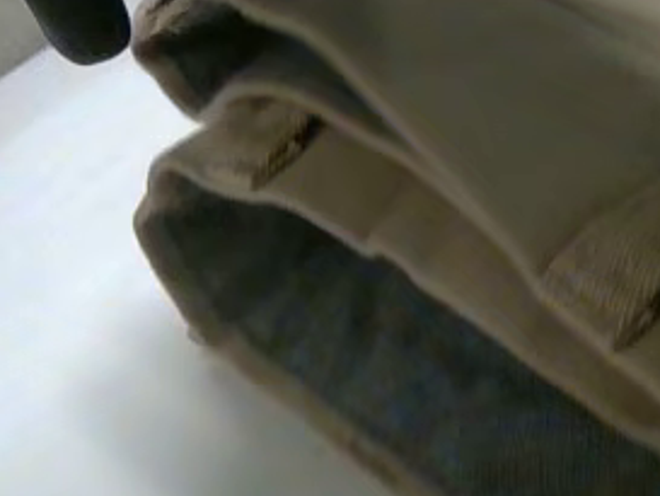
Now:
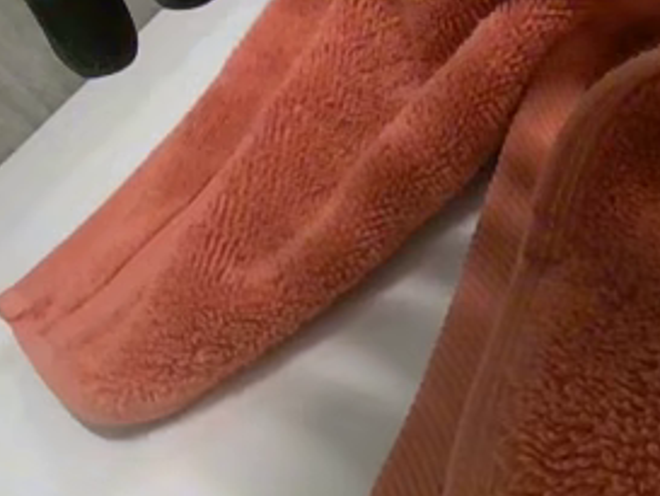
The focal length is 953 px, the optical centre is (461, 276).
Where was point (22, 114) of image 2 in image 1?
out of view
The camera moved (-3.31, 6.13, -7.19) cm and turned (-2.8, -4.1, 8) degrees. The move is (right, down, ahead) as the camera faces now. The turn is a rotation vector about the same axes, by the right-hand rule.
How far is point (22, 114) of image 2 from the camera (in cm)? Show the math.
In image 1: out of view, so can't triangulate
Depth by eye: about 61.9 cm
